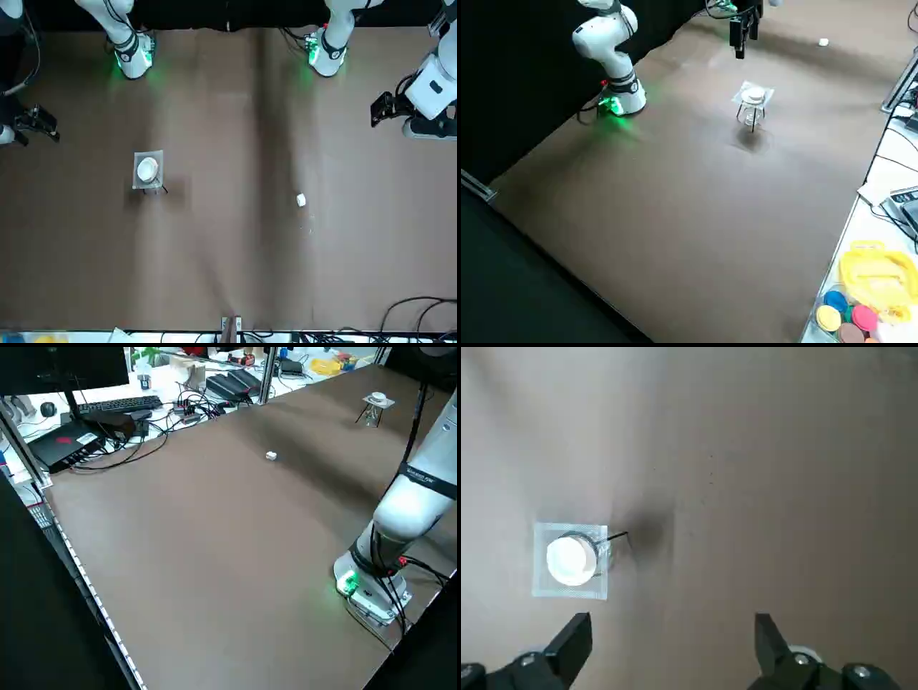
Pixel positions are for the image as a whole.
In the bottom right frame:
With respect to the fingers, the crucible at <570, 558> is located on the left.
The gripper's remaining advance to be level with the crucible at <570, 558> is 11.5 in.
